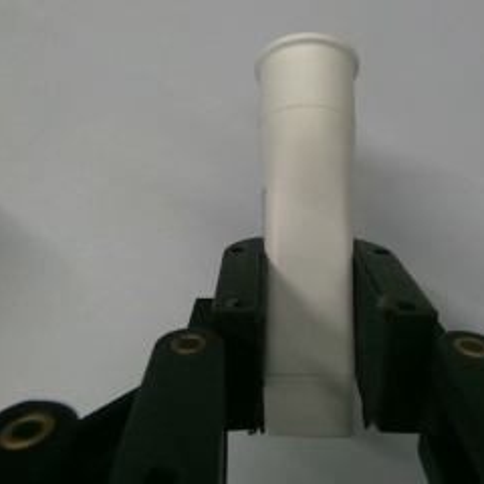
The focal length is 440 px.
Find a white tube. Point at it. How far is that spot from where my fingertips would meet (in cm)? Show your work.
Where the fingertips would meet: at (296, 267), depth ≈ 11.2 cm
White tube: at (307, 228), depth ≈ 9.3 cm
Ahead = object depth − fingertip depth = 9.3 − 11.2 = -1.9 cm
Right of the fingertips ≈ 0.1 cm
Down from the fingertips ≈ -0.9 cm
Straight-line distance = √(ahead² + right² + down²) = √((-1.9)² + 0.1² + (-0.9)²) = 2.1 cm
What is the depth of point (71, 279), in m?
0.156
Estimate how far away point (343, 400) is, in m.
0.085
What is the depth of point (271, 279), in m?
0.092
